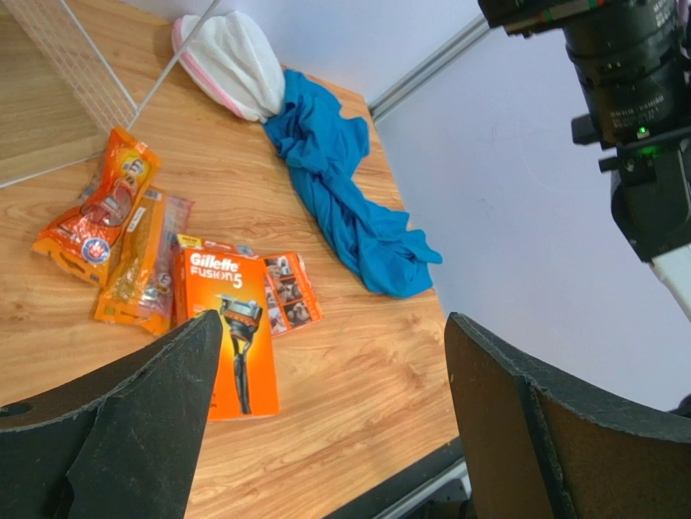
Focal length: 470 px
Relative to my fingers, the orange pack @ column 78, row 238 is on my left.
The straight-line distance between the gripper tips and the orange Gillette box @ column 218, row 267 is 0.38 meters.
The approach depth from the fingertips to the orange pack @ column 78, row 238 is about 0.21 meters.
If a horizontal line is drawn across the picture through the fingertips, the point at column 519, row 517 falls below it.
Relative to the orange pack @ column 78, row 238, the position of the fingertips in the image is lower.
